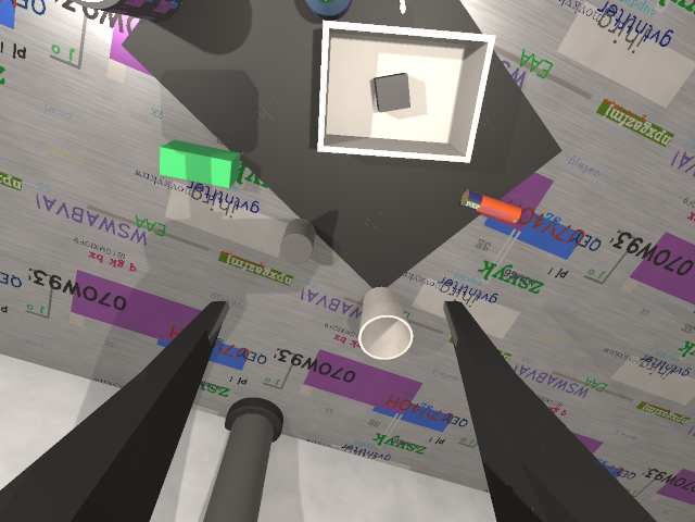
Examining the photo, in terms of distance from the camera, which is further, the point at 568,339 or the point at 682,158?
the point at 568,339

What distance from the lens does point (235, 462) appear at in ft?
1.812

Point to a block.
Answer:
[199, 163]

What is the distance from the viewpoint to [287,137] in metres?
0.474

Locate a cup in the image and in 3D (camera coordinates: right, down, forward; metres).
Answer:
(383, 331), at (0.048, 0.093, 0.549)

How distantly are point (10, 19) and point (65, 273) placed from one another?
0.294m

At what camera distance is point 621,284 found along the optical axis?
0.565 metres

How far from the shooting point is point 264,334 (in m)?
0.595

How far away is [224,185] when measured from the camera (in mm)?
453

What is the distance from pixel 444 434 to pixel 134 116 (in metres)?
0.642

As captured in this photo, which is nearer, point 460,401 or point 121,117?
point 121,117

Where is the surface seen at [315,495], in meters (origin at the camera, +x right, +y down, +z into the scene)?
(-0.048, 0.347, 0.614)

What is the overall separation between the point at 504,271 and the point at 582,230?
0.108 meters

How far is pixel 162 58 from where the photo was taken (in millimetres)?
437

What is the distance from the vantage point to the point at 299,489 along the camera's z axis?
611 millimetres

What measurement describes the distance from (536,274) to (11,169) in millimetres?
667

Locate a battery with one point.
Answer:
(490, 207)

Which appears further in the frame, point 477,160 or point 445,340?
point 445,340

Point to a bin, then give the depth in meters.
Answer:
(432,84), 0.448 meters

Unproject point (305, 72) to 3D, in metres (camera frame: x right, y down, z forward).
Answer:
(-0.045, -0.203, 0.445)

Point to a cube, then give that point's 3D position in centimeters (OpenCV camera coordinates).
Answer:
[392, 92], at (4.6, -17.1, 42.2)

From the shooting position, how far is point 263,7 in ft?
1.371

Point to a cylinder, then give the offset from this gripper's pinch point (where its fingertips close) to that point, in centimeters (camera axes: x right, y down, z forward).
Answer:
(298, 240), offset (-5.2, -4.1, 30.1)
